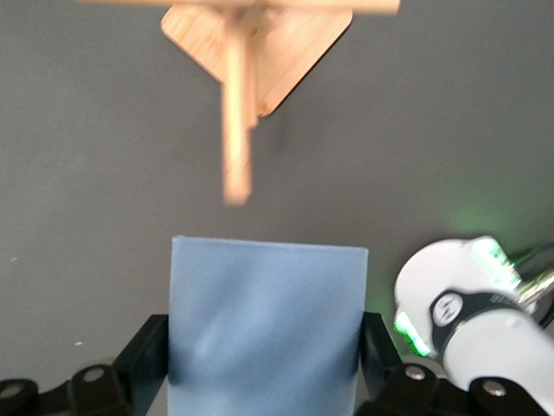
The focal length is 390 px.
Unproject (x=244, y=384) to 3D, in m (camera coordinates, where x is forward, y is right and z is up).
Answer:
(0.120, -0.010, -0.053)

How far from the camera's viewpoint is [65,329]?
597 mm

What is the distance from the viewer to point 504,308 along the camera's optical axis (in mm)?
437

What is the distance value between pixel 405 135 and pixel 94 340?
54.6cm

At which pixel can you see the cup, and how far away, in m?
[266,340], 0.118 m

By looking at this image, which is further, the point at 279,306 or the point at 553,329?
the point at 553,329

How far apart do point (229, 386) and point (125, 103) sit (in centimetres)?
43.2

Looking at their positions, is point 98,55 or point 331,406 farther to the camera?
point 98,55

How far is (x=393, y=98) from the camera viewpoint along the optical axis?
47.9 centimetres

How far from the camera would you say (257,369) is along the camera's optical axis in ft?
0.390

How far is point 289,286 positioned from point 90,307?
0.558 m

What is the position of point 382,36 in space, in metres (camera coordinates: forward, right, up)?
(0.451, 0.125, 0.202)

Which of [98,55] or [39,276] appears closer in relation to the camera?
[98,55]

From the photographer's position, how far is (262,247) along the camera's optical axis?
11.6 cm

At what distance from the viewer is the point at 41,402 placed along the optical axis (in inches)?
4.23

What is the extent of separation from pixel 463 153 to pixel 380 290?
0.749 feet

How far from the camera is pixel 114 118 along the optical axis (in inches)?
18.90

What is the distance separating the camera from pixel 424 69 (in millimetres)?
466
